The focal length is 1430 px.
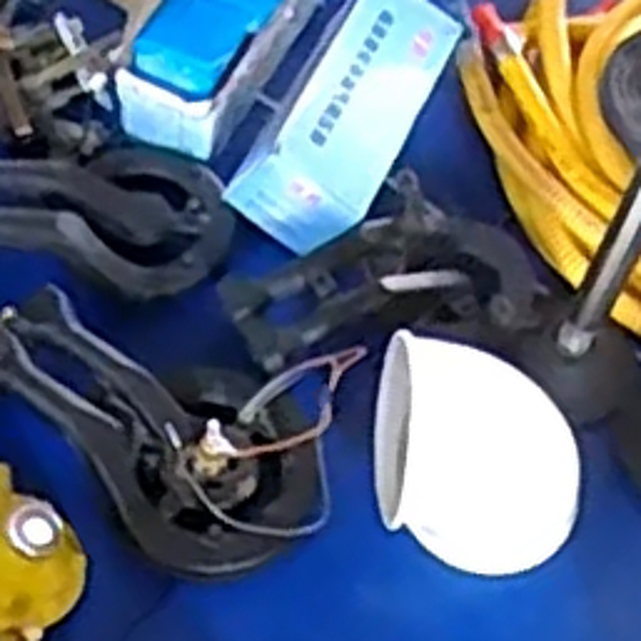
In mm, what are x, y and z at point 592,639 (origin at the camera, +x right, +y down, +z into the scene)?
(165, 194, 878)

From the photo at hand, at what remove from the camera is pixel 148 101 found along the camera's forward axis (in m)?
0.98

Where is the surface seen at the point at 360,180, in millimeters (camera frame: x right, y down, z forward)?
(26, -91, 938)

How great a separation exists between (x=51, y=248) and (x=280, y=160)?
0.511 ft

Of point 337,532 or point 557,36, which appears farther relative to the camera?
point 557,36

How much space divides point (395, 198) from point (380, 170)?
0.02m

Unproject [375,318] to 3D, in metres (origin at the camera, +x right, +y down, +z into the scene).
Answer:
(0.034, -0.001, 0.900)

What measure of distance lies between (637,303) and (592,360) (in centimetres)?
4.6

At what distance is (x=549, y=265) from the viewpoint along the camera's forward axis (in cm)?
97.4

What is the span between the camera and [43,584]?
0.80 metres

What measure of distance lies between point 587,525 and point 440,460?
14.4cm

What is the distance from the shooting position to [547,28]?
1.08 meters

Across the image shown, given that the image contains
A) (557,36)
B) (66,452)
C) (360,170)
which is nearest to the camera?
(66,452)

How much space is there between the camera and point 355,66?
97.6cm

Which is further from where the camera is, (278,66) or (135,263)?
(278,66)

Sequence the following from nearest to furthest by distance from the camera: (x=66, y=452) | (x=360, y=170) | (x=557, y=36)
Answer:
1. (x=66, y=452)
2. (x=360, y=170)
3. (x=557, y=36)

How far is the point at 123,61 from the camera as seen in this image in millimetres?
975

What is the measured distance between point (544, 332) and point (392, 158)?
6.01 inches

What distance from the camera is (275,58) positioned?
1068 mm

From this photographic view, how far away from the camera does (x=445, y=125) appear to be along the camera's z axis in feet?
3.27

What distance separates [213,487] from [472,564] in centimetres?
16.2

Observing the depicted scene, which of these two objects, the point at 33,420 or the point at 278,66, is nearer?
the point at 33,420

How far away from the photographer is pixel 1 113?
1006mm
